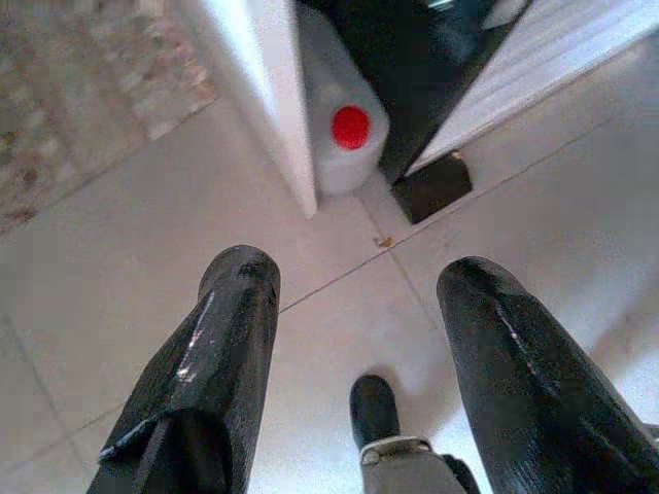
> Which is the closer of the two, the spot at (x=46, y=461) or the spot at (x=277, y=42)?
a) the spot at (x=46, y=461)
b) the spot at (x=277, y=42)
b)
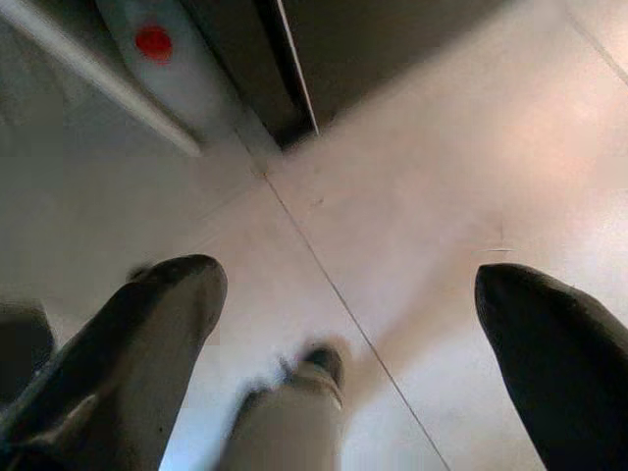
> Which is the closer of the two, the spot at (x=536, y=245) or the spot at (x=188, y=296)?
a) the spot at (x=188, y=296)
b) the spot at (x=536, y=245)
a)
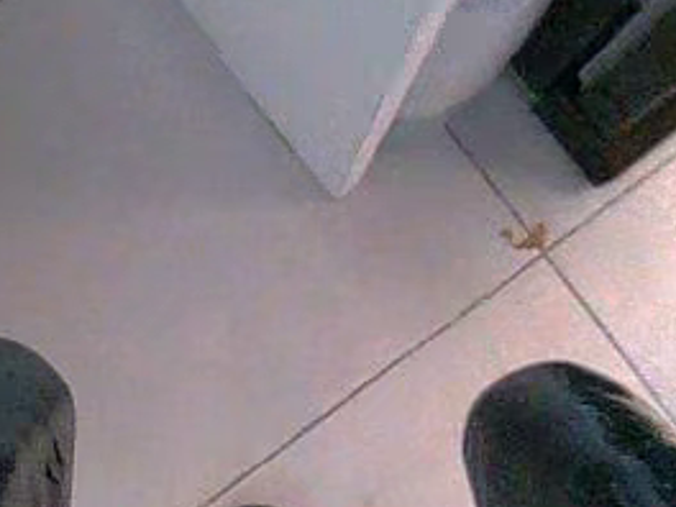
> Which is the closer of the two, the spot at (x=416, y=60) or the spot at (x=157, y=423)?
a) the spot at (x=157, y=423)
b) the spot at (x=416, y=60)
b)
